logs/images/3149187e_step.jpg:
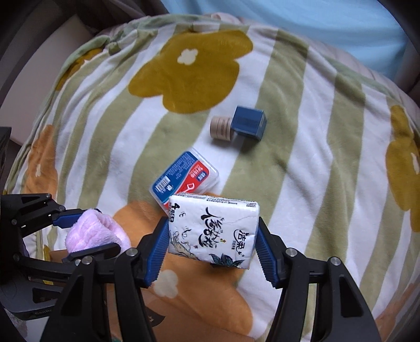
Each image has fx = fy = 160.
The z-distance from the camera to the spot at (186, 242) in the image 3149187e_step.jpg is 0.10 metres.
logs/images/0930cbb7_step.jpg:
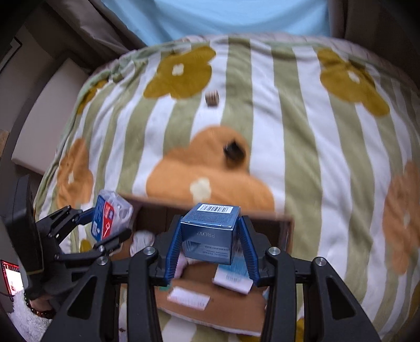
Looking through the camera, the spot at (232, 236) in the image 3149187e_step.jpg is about 0.09 metres away.
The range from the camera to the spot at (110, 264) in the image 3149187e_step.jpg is 0.06 metres.
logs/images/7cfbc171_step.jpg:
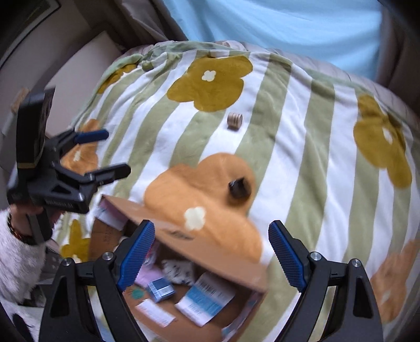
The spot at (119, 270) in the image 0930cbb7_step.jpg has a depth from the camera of 0.06 metres.
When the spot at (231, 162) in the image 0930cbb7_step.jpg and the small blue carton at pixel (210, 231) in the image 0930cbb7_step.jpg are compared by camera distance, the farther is the spot at (231, 162) in the image 0930cbb7_step.jpg.
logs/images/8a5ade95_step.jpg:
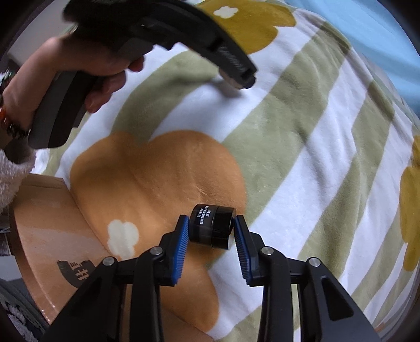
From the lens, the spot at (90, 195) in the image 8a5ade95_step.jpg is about 0.14 metres away.
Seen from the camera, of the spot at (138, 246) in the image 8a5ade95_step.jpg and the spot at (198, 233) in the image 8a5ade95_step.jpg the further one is the spot at (138, 246) in the image 8a5ade95_step.jpg.
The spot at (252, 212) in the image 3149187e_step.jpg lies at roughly 0.09 metres from the camera.
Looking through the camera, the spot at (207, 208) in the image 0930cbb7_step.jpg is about 0.13 metres away.
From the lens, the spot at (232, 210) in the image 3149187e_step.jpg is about 0.09 metres away.
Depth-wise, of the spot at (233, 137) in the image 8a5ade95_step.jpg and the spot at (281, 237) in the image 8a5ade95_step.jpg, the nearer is the spot at (281, 237) in the image 8a5ade95_step.jpg.
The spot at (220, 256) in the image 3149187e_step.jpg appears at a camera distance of 0.10 metres.
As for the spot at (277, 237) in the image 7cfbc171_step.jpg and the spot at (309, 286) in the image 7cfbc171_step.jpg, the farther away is the spot at (277, 237) in the image 7cfbc171_step.jpg.
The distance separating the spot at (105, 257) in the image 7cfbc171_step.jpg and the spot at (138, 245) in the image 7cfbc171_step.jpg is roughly 0.02 metres.
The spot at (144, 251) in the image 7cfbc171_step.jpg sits 0.09 metres from the camera.
